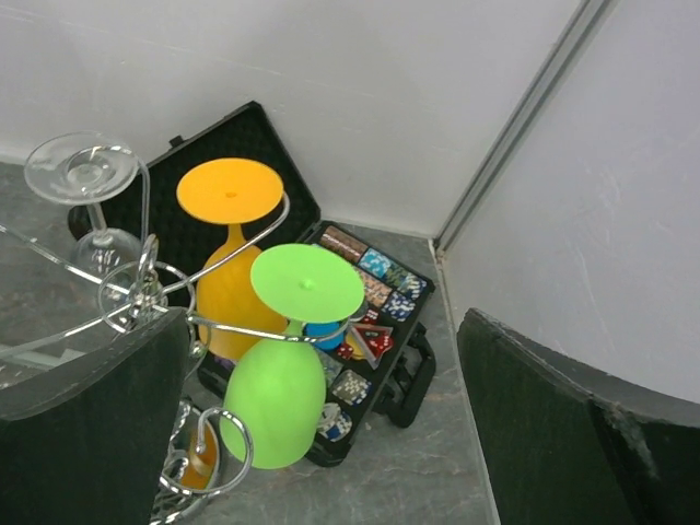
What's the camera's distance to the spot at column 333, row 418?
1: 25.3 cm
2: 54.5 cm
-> 2
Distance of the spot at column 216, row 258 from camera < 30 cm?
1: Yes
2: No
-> 2
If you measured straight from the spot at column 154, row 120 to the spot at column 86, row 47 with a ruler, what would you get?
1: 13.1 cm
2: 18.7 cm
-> 1
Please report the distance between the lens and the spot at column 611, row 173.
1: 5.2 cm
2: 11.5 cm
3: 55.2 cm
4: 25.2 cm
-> 3
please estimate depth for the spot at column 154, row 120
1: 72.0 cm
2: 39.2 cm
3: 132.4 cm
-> 1
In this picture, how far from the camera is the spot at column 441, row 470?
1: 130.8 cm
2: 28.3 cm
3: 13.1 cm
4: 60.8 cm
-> 4
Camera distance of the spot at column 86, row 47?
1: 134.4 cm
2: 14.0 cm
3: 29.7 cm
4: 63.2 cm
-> 4
